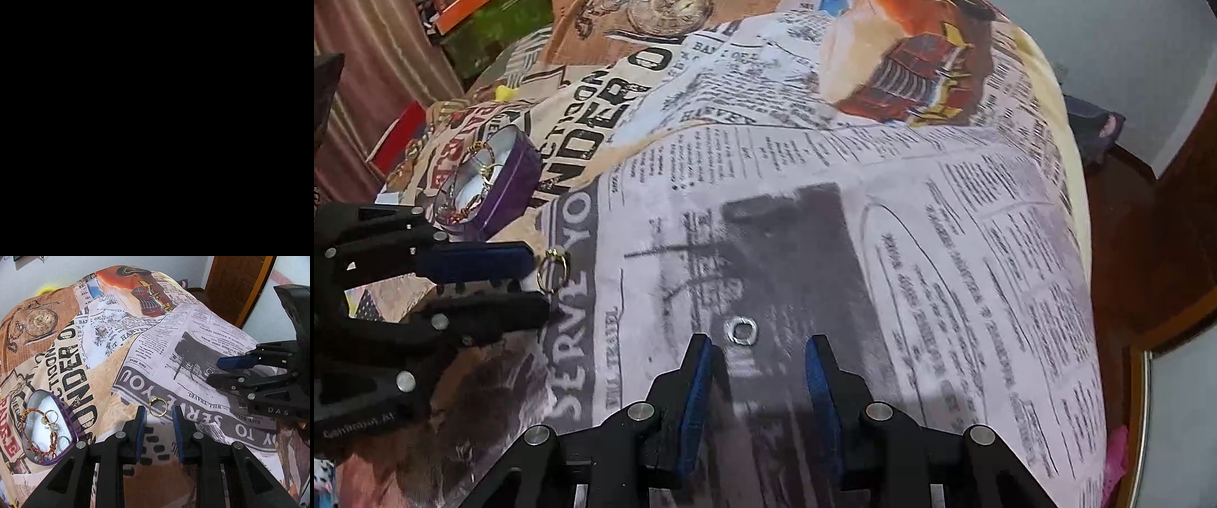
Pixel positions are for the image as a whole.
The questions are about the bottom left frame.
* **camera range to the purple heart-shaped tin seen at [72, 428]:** 119 millimeters.
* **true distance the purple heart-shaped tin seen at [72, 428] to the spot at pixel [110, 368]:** 92 millimeters.
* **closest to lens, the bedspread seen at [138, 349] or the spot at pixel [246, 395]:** The spot at pixel [246, 395].
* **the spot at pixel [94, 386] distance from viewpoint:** 170 millimeters.
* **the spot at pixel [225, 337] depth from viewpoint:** 212 millimeters.
